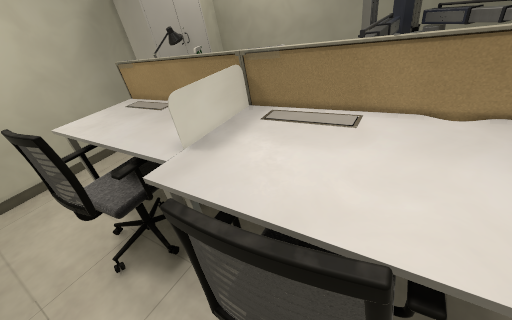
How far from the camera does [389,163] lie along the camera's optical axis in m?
0.693

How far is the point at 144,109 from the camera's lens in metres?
1.617

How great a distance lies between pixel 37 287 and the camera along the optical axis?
4.710ft

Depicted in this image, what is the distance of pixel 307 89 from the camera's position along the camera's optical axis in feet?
3.644

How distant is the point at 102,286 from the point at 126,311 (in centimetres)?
27.0

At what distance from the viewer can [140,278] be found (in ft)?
4.498

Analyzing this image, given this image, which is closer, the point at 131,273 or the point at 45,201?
the point at 131,273

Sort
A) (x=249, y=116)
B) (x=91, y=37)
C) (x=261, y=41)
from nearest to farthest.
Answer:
(x=249, y=116), (x=91, y=37), (x=261, y=41)

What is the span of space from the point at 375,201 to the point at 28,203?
3019mm

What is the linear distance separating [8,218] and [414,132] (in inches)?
122.52

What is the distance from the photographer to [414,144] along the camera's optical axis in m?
0.753

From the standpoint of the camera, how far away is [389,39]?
0.841 m

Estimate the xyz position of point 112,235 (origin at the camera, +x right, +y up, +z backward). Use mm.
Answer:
(-1040, -547, -1710)

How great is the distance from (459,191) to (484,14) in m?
1.368

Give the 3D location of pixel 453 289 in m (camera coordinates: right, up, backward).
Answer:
(0.331, -0.217, -0.395)

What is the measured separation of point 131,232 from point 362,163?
1.654 meters

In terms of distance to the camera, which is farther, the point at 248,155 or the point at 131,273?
the point at 131,273

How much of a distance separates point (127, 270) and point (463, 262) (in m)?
1.608

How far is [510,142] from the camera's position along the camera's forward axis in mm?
684

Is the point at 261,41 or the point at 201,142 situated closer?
the point at 201,142

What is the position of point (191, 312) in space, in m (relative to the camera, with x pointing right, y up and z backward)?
(-0.318, -0.751, -1.162)

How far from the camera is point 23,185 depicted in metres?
2.282

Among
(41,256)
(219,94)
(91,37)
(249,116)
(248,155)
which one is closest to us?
(248,155)
